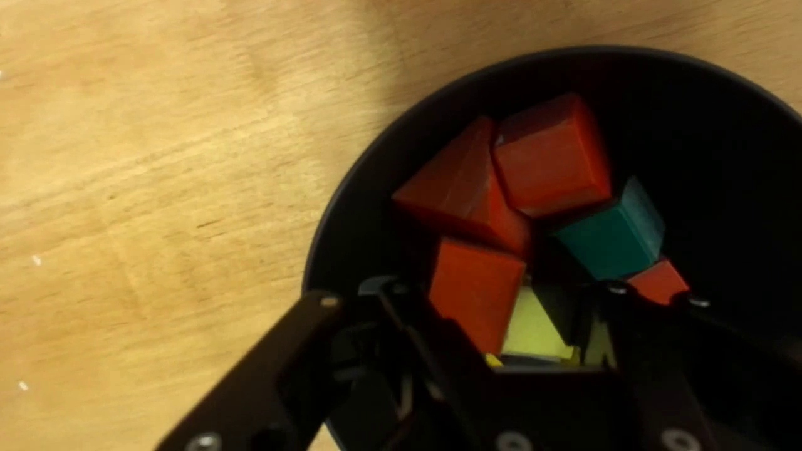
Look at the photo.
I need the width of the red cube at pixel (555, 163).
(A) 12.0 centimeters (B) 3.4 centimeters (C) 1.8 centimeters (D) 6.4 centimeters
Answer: (B)
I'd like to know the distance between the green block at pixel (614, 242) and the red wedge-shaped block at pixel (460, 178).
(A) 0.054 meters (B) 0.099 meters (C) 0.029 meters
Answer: (A)
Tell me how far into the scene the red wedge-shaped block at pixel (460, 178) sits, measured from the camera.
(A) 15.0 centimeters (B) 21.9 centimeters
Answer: (A)
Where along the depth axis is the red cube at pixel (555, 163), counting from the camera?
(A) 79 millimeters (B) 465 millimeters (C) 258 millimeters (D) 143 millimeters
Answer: (D)
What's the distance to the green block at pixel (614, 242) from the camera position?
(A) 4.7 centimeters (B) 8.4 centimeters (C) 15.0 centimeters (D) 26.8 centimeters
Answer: (C)
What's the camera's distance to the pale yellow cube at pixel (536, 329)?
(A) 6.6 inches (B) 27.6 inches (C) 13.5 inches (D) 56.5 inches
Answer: (A)
